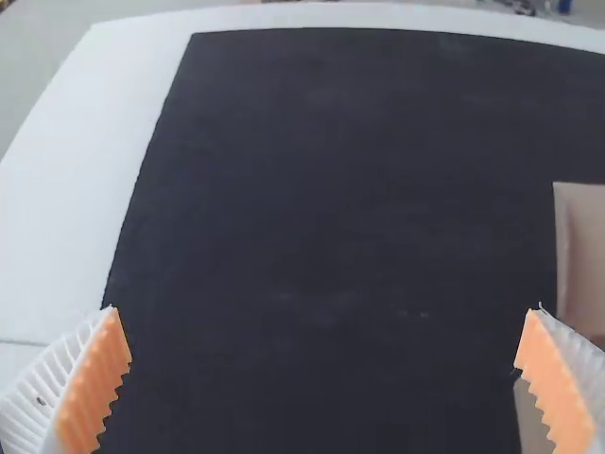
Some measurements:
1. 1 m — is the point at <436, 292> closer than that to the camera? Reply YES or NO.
YES
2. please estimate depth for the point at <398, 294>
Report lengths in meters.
It's about 0.492 m away.
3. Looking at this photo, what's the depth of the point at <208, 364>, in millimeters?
It's 434 mm away.
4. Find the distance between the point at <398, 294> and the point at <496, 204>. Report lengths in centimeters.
18.2 cm
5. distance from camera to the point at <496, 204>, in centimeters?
I'd estimate 58.1 cm.
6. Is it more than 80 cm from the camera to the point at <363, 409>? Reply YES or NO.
NO
